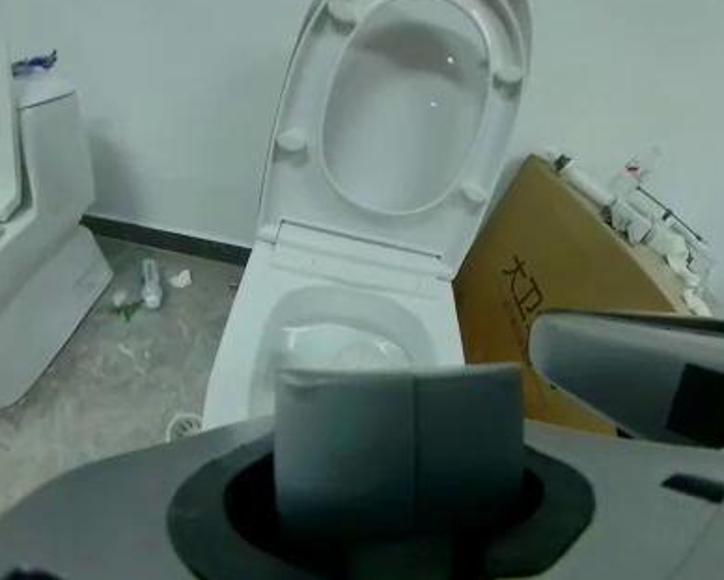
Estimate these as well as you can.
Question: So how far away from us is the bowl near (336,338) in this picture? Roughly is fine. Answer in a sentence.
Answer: From where the picture was taken, the bowl near (336,338) is about 57 centimetres away.

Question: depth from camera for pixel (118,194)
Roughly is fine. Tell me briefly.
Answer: The z-distance from the camera to pixel (118,194) is 78 centimetres.

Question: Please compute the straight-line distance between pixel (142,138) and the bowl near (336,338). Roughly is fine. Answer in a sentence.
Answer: The 3D distance between pixel (142,138) and the bowl near (336,338) comes to 81 centimetres.

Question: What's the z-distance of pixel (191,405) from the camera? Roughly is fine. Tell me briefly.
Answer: Judging by eye, pixel (191,405) is 66 centimetres from the camera.

